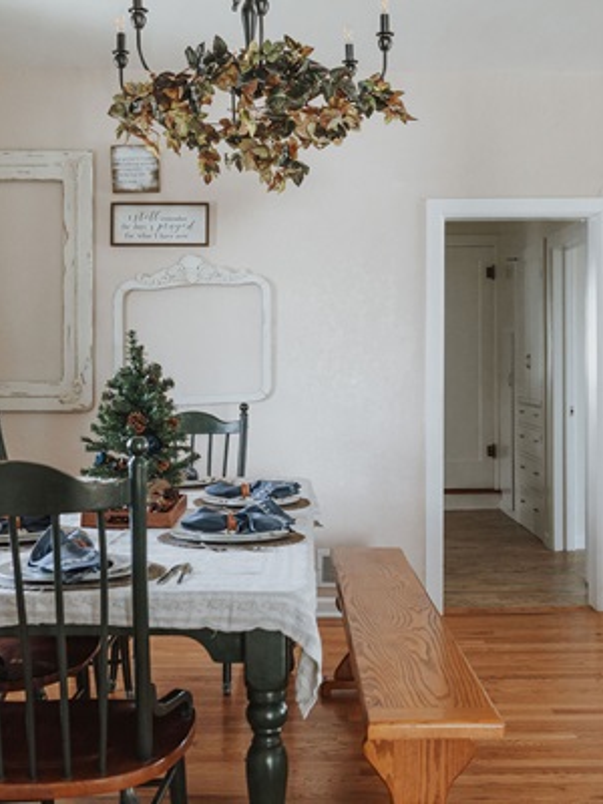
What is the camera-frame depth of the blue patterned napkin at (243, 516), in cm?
249.6
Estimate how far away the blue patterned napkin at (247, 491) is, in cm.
331.2
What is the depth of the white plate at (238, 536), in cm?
242.2
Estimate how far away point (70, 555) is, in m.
2.021
